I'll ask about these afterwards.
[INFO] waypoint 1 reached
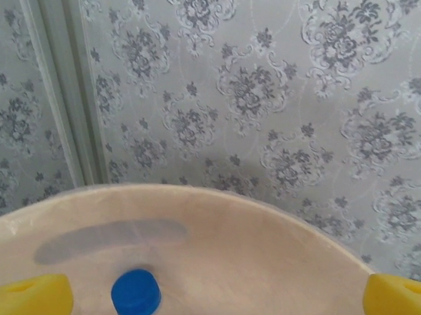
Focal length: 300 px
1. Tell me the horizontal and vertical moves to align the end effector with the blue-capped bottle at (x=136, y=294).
The gripper is lined up with the blue-capped bottle at (x=136, y=294) once it moves 2.0 inches left and 3.1 inches down.
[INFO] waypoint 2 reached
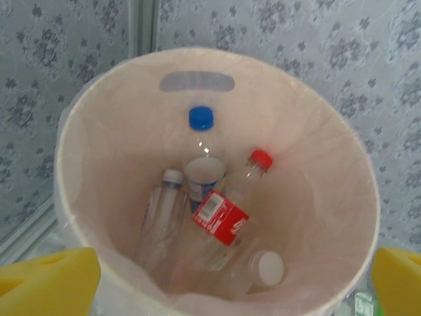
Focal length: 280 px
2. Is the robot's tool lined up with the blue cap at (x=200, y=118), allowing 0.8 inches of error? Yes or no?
no
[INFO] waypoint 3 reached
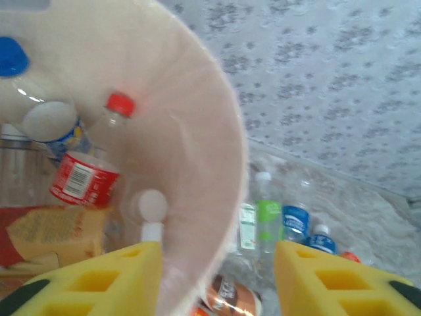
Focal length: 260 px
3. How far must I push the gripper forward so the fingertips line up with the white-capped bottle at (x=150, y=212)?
The approach depth from the fingertips to the white-capped bottle at (x=150, y=212) is about 6.7 inches.
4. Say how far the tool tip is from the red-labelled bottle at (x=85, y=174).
From the end effector fingertips to the red-labelled bottle at (x=85, y=174) it is 8.6 inches.
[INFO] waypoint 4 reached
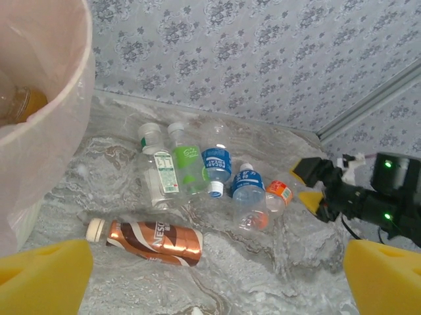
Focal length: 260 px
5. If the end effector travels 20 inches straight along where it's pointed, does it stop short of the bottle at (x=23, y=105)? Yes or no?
no
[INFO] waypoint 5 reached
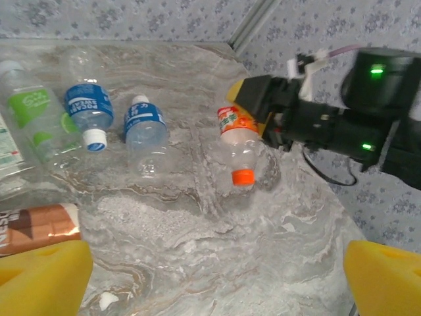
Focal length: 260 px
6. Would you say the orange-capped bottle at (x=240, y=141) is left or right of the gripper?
To reach the orange-capped bottle at (x=240, y=141), the hand has to go right.
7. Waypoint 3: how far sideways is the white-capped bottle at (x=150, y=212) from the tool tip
The lateral move that lines the hand up with the white-capped bottle at (x=150, y=212) is 2.9 inches left.
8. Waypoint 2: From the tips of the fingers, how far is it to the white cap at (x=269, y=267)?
From the end effector fingertips to the white cap at (x=269, y=267) it is 10.3 inches.
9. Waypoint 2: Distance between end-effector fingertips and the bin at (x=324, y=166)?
The Euclidean distance from the gripper fingertips to the bin at (x=324, y=166) is 9.4 inches.
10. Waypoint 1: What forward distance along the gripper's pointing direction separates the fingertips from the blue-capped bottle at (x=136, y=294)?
The forward offset of the blue-capped bottle at (x=136, y=294) from the gripper's fingertips along the tool axis is 2.8 inches.
